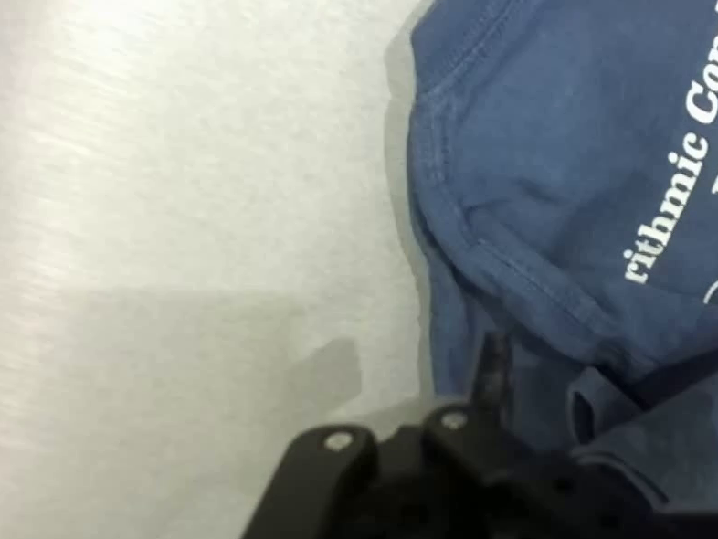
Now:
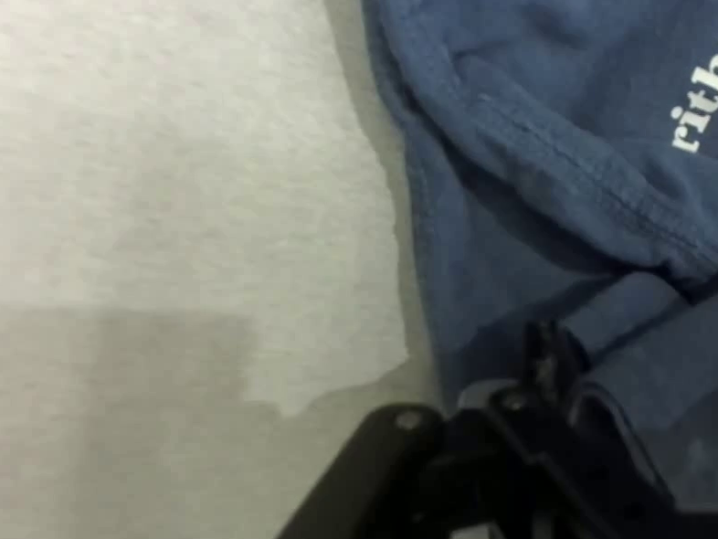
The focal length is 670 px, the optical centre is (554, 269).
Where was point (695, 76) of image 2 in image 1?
[640, 230]
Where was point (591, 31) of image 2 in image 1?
[565, 195]
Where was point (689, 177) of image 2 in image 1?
[630, 301]
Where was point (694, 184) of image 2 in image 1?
[634, 307]
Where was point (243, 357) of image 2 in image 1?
[308, 396]
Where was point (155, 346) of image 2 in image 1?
[254, 383]
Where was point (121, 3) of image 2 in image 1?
[260, 168]
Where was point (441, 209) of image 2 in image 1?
[447, 312]
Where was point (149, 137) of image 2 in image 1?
[266, 250]
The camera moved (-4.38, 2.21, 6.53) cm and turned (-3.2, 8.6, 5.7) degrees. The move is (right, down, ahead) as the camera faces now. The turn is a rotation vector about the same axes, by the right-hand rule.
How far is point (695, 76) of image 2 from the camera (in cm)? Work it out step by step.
Same point in image 1: (640, 230)
Lens distortion: small
Corrected for the turn = (640, 230) rotated by (3.2, -8.6, -5.7) degrees = (533, 189)
Shift in x = 533 - 695 = -162 px
Pixels from centre = 533 - 554 = -21 px
Depth = (focal length × move right - pixels from centre × move ahead) / shift = (670 × (-4.38) - (-21) × 6.53) / (-162) = (-2934.6 - (-137.13)) / (-162) = -2797.47 / (-162) = 17.3 cm
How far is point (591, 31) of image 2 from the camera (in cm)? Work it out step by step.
Same point in image 1: (565, 195)
Lens distortion: small
Corrected for the turn = (565, 195) rotated by (3.2, -8.6, -5.7) degrees = (454, 160)
Shift in x = 454 - 591 = -137 px
Pixels from centre = 454 - 554 = -100 px
Depth = (focal length × move right - pixels from centre × move ahead) / shift = (670 × (-4.38) - (-100) × 6.53) / (-137) = (-2934.6 - (-653)) / (-137) = -2281.6 / (-137) = 16.7 cm
